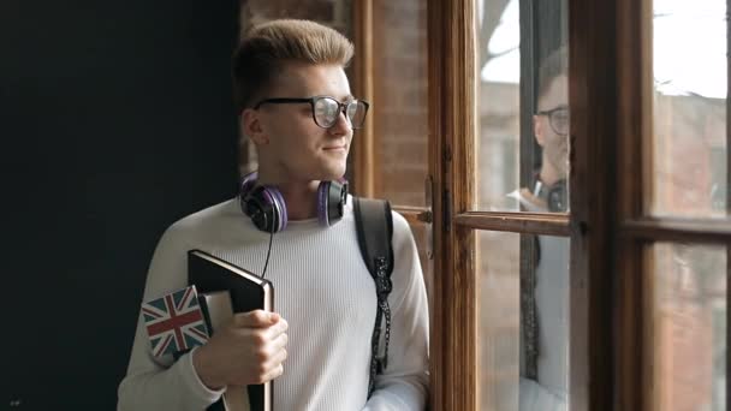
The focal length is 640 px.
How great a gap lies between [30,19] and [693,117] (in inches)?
66.7

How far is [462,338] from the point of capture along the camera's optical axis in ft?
3.29

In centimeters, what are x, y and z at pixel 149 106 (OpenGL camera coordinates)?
(-61, 28, -183)

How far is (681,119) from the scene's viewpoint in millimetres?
596

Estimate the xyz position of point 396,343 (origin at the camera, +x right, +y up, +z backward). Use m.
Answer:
(0.05, -0.22, -1.05)

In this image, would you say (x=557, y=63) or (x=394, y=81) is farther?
(x=394, y=81)

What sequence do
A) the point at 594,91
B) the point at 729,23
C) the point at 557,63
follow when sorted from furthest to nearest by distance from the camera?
the point at 557,63 > the point at 594,91 > the point at 729,23

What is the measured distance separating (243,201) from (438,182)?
0.31 m

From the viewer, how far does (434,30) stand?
3.44ft

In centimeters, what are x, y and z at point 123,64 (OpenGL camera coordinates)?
(-68, 40, -180)

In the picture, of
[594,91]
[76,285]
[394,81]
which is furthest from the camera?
[76,285]

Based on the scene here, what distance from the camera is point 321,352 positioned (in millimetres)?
964

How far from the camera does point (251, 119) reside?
103cm

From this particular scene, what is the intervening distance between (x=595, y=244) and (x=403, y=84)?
34.5 inches

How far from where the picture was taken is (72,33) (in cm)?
175

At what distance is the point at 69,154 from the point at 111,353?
57 centimetres

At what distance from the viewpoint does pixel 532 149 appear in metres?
0.88

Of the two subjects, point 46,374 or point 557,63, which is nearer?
point 557,63

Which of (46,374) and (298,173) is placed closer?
(298,173)

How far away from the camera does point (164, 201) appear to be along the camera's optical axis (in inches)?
73.2

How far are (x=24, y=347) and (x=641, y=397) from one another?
5.38 ft

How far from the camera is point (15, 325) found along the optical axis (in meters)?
1.73

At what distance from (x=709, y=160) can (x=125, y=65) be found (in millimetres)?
1616
